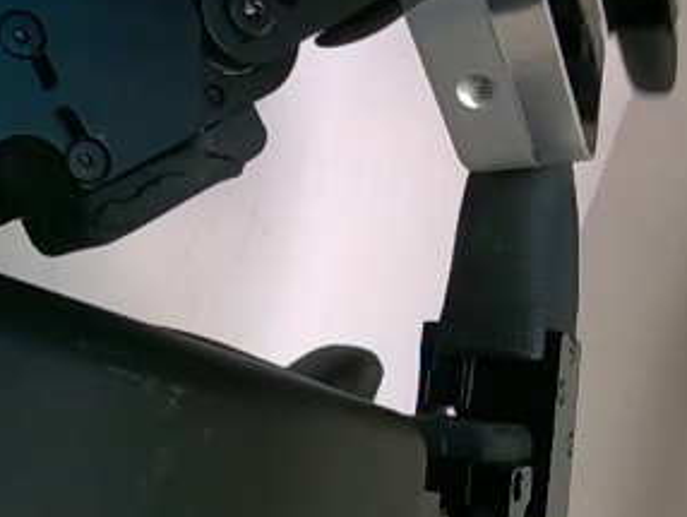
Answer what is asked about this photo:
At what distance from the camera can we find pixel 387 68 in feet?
1.09

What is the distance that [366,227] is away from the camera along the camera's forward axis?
13.21 inches

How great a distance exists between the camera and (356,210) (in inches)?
12.82

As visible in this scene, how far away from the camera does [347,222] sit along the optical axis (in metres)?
0.32

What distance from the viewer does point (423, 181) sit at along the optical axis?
15.05 inches

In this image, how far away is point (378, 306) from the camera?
1.182ft
